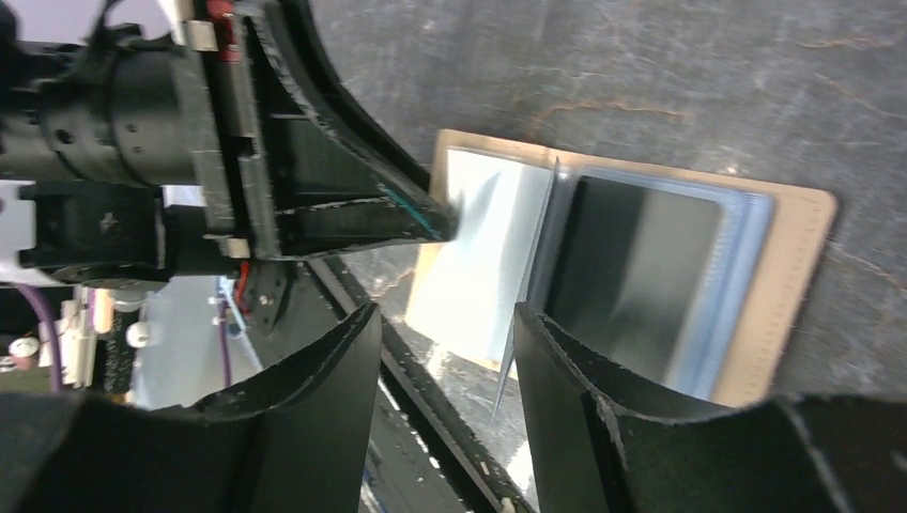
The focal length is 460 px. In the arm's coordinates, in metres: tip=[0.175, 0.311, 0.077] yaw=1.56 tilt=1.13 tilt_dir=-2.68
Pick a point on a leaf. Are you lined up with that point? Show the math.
Leaf: at (531, 268)
Where the gripper would land if lowered vertically: (562, 303)
Error right in the picture ≈ -0.007 m
Error up in the picture ≈ 0.015 m
Picture right, in the arm's axes = (cos(yaw), sin(yaw)) = (cos(1.56), sin(1.56)) = (0.011, 1.000)
Picture up, in the arm's axes = (-sin(yaw), cos(yaw)) = (-1.000, 0.011)
Move = error right * picture right + error up * picture up = -0.007 * (0.011, 1.000) + 0.015 * (-1.000, 0.011) = (-0.015, -0.007) m
Target = tip + move = (0.175, 0.311) + (-0.015, -0.007) = (0.160, 0.304) m
Distance to move = sqrt((-0.015)^2 + (-0.007)^2) = 0.017 m
Lined up (within 0.02 m)? 0.017 < 0.02, so yes
